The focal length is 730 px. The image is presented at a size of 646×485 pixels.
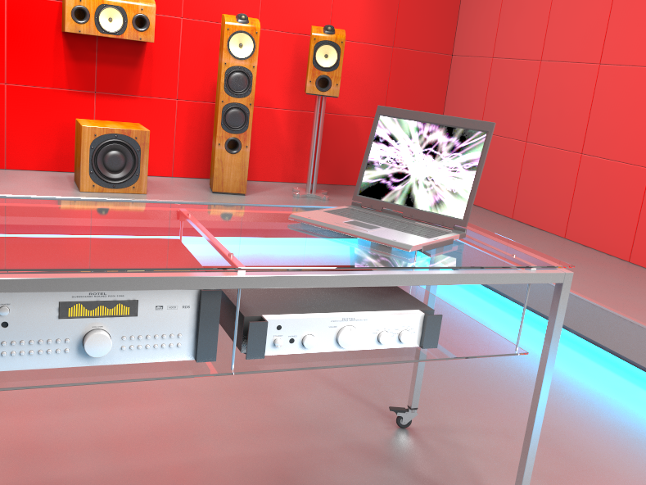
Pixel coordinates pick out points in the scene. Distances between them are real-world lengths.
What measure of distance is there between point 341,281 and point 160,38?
3558 millimetres

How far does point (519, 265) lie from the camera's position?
5.18ft

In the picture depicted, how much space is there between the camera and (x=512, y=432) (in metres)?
2.31

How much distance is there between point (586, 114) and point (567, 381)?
192cm

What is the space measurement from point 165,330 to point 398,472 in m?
0.96

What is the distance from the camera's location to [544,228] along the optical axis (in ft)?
14.5

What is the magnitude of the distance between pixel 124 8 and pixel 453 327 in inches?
127

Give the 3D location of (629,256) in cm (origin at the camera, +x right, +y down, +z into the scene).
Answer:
(162, 7, 383)

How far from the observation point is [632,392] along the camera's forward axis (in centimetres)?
274

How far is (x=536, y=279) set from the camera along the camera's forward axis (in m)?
1.60

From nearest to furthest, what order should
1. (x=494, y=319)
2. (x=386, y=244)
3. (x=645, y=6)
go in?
1. (x=386, y=244)
2. (x=494, y=319)
3. (x=645, y=6)

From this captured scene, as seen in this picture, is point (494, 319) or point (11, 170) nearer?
point (494, 319)

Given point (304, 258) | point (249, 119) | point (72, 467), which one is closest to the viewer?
point (304, 258)

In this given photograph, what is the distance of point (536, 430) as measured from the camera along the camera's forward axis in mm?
1720

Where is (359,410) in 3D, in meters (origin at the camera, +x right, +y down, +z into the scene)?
(0.12, 0.54, 2.35)

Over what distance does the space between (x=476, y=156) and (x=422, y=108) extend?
371 cm

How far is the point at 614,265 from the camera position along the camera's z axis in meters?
3.73

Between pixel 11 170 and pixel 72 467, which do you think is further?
pixel 11 170

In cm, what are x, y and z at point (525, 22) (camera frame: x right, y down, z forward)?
(128, -139, 462)

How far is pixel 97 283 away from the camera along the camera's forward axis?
3.99 feet

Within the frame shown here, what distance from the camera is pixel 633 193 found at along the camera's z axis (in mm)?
3809

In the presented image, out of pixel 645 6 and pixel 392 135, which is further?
pixel 645 6

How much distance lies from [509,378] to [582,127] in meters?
1.98
